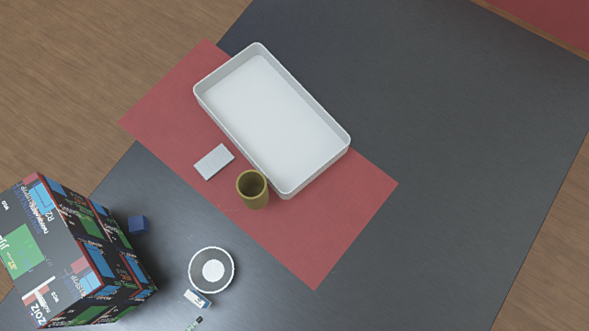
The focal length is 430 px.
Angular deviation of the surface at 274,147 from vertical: 90 degrees
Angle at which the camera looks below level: 72 degrees
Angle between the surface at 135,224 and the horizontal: 1 degree
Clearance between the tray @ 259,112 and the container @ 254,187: 0.009 metres
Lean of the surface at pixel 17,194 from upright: 90 degrees
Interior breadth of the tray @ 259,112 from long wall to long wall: 0.167 metres
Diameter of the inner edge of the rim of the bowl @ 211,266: 0.076 metres
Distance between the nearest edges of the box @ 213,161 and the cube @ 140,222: 0.128 metres
